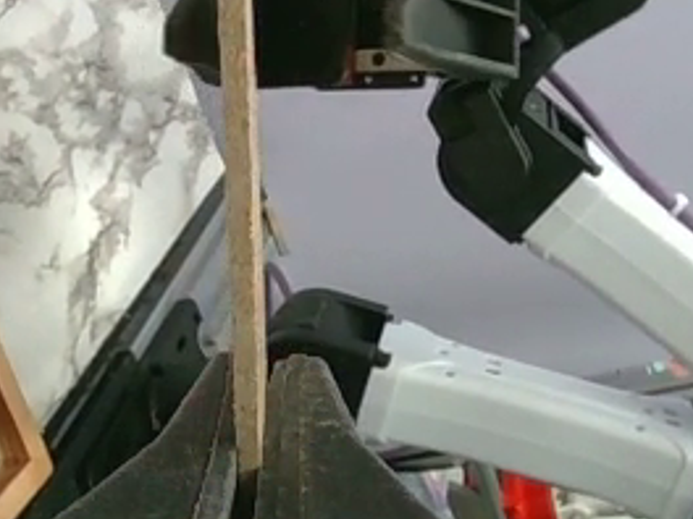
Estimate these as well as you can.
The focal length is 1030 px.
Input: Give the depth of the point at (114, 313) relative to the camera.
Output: 622 millimetres.
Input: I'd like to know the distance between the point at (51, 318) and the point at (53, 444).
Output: I'd say 71 millimetres.
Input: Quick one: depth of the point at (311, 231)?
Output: Estimated at 916 millimetres.
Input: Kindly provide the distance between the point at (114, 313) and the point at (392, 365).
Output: About 177 millimetres.
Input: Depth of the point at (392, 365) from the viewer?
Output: Looks like 568 millimetres.
